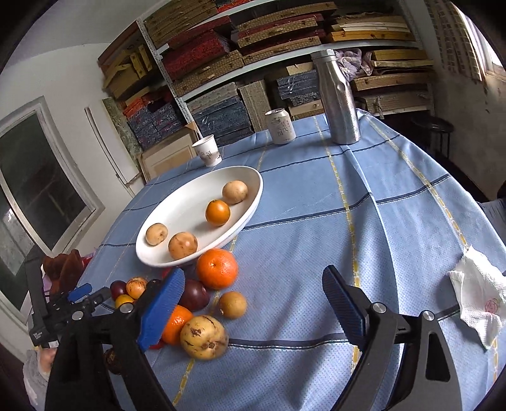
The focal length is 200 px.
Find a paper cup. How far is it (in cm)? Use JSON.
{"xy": [206, 147], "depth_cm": 52.9}
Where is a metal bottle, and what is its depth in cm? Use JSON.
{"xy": [338, 101], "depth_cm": 31.8}
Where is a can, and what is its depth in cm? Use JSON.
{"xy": [280, 126], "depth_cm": 45.2}
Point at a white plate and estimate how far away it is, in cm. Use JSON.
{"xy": [182, 211], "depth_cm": 39.3}
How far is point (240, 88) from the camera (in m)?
1.147
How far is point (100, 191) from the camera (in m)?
1.157
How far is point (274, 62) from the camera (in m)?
0.968
